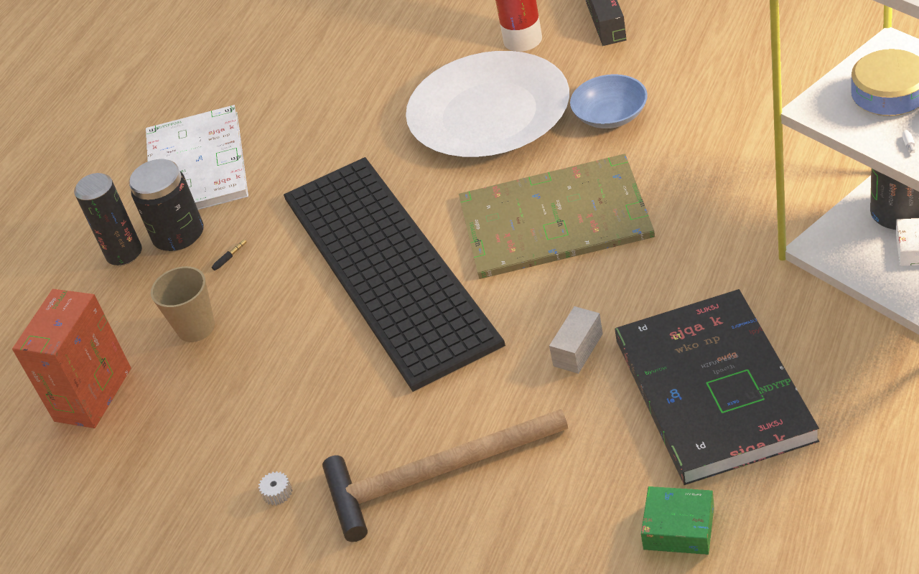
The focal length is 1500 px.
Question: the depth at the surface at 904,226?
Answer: 1.84 m

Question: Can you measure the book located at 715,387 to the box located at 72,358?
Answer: 0.77 m

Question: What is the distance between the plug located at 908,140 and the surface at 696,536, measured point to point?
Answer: 0.49 m

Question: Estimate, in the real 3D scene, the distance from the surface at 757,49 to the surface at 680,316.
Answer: 0.56 m

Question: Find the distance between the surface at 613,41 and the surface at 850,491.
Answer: 0.88 m

